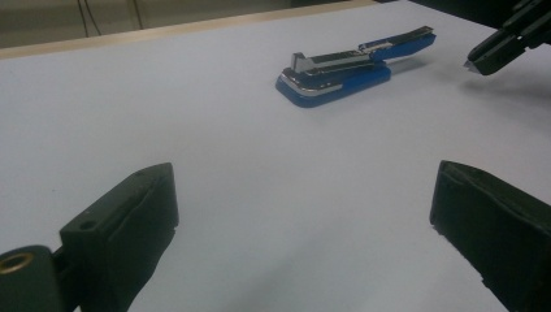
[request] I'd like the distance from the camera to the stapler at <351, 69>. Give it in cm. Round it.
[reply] 30 cm
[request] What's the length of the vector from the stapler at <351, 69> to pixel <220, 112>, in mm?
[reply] 147 mm
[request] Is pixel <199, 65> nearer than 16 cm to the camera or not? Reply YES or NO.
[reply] NO
